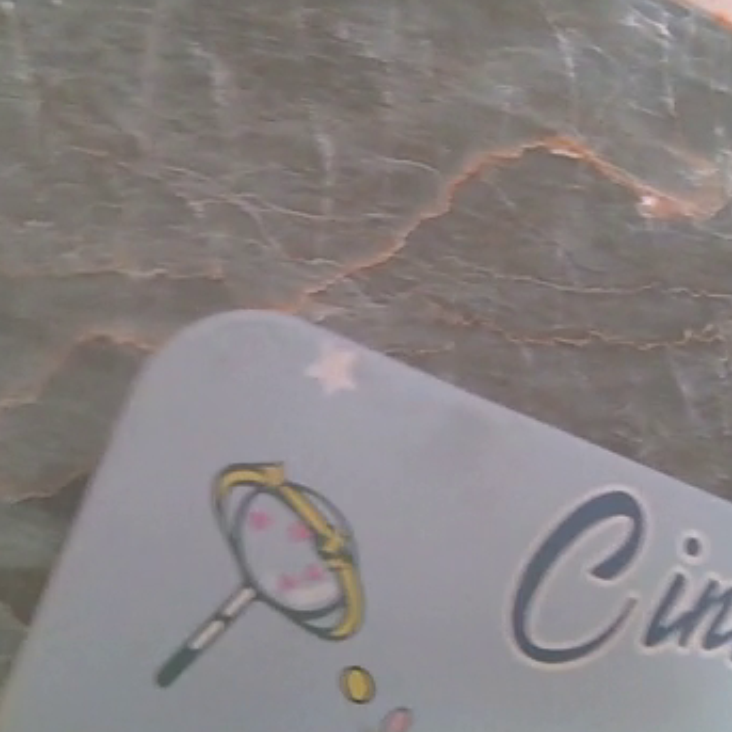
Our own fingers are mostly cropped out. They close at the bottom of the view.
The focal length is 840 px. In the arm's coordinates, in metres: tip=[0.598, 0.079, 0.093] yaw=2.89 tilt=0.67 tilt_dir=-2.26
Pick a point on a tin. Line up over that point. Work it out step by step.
Tin: pixel (540, 579)
Where the gripper would land: (262, 623)
Offset right in the picture: about 0.057 m
Offset up in the picture: about 0.005 m
Picture right, in the arm's axes = (cos(yaw), sin(yaw)) = (cos(2.89), sin(2.89)) = (-0.969, 0.249)
Picture up, in the arm's axes = (-sin(yaw), cos(yaw)) = (-0.249, -0.969)
Move = offset right * picture right + offset up * picture up = 0.057 * (-0.969, 0.249) + 0.005 * (-0.249, -0.969) = (-0.056, 0.009) m
New position = tip + move = (0.598, 0.079) + (-0.056, 0.009) = (0.542, 0.088) m
Distance to move = sqrt((-0.056)^2 + 0.009^2) = 0.057 m
Lined up before the move (within 0.02 m)? 0.057 >= 0.02, so no
